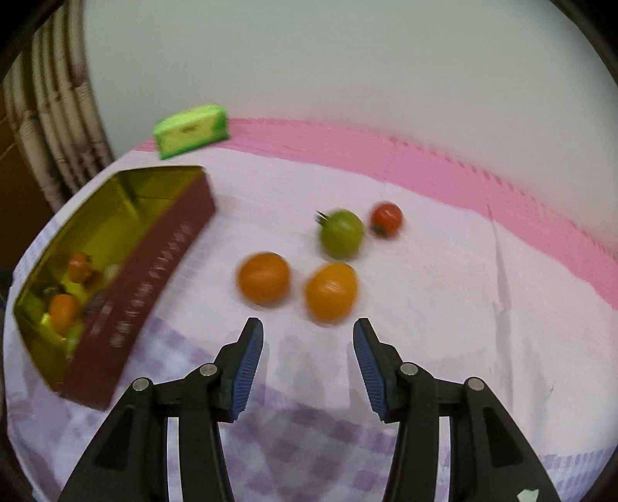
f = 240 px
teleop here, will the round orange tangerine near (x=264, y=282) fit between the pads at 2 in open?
Yep
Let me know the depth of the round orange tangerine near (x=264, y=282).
5.8 in
